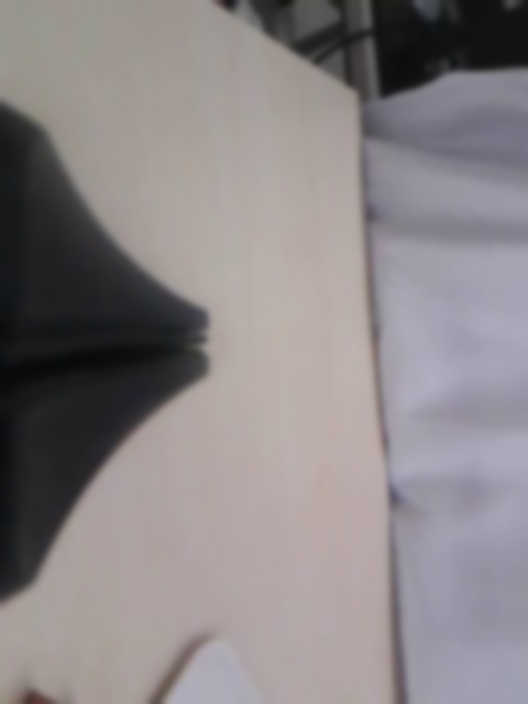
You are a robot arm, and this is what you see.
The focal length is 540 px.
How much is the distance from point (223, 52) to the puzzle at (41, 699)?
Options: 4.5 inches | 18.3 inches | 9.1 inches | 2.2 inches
18.3 inches
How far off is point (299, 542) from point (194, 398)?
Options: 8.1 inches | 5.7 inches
8.1 inches
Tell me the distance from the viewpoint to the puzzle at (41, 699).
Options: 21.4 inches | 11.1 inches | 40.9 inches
11.1 inches
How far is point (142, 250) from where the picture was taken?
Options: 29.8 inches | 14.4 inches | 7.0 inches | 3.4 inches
14.4 inches
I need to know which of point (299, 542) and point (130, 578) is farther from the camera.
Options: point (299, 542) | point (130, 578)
point (299, 542)
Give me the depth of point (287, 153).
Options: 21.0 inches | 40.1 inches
21.0 inches
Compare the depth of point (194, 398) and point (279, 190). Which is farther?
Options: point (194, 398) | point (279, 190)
point (279, 190)
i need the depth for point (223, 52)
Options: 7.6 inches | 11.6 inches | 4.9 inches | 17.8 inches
17.8 inches
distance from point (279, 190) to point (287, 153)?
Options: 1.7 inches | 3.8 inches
1.7 inches
